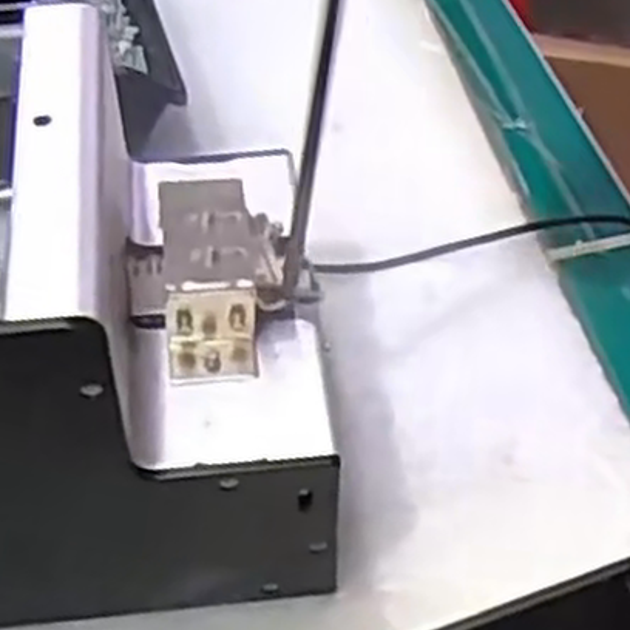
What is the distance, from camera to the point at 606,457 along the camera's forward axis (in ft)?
1.35

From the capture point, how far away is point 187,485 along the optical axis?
327 millimetres

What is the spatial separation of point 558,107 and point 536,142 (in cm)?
3.0

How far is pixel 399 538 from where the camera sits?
0.39 m

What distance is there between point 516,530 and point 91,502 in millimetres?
140

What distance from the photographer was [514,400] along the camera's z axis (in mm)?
427

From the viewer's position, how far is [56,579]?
0.36 meters

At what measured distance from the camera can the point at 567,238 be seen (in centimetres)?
48.7

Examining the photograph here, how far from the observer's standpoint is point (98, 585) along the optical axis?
36.9 cm

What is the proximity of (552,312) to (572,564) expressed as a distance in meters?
0.10

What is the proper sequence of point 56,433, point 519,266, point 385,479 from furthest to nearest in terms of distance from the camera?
1. point 519,266
2. point 385,479
3. point 56,433

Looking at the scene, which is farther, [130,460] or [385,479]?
[385,479]

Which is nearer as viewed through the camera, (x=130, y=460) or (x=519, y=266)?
(x=130, y=460)

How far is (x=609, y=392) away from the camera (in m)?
0.43

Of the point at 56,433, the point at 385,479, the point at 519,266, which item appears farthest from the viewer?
the point at 519,266

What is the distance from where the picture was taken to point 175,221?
34.9 cm

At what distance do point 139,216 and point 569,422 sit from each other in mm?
163

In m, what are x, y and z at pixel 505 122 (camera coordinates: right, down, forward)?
(0.085, -0.086, 0.538)

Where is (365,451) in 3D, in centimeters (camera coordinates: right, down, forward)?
(1.7, 4.6, 41.1)

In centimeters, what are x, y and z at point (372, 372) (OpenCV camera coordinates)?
(2.0, 2.0, 43.2)

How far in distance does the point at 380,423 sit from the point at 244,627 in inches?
3.40

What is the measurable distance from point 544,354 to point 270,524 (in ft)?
0.46
